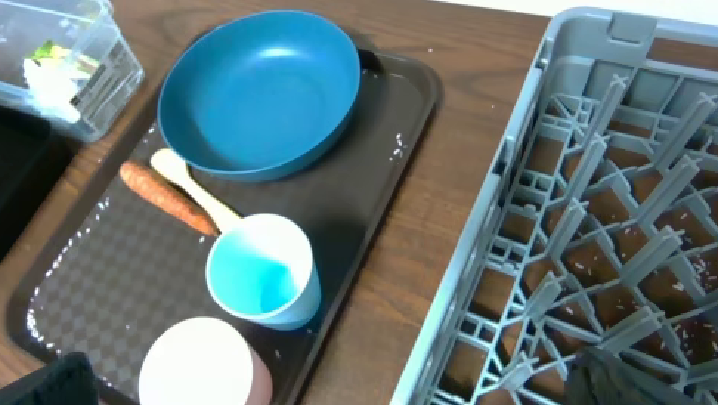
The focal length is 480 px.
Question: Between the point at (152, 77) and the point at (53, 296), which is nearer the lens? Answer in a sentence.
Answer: That would be the point at (53, 296).

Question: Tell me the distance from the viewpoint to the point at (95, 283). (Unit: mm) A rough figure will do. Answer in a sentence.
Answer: It's 434 millimeters away.

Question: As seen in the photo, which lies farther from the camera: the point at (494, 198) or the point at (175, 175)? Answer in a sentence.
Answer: That's the point at (175, 175).

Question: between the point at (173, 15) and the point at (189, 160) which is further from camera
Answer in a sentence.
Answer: I'd go with the point at (173, 15).

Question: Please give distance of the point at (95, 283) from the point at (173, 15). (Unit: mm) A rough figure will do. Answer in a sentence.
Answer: I get 360 millimeters.

